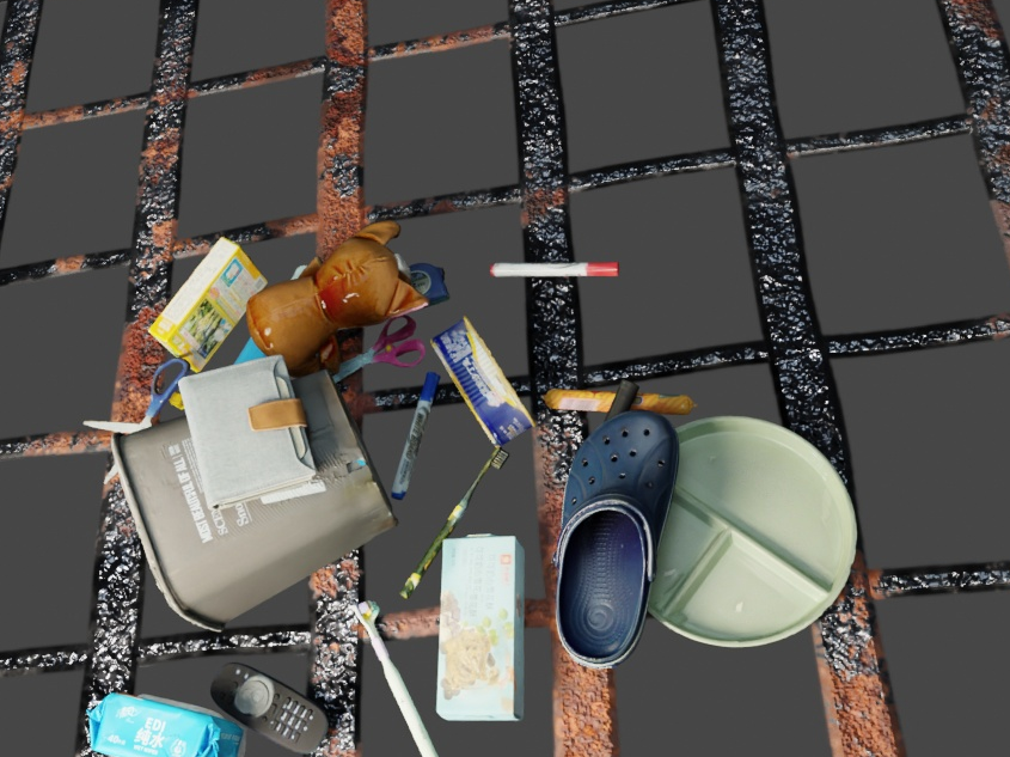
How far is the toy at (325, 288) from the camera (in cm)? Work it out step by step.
Endpoints: (247, 324), (401, 230)
Physical size ≈ 20.0 cm
Apparent size = √((401 − 247)² + (324 − 230)²) = 180 px
Focal length ≈ 1100 px
Distance = focal length × physical size / apparent size = 1100 × 20.0 / 180 = 122.2 cm
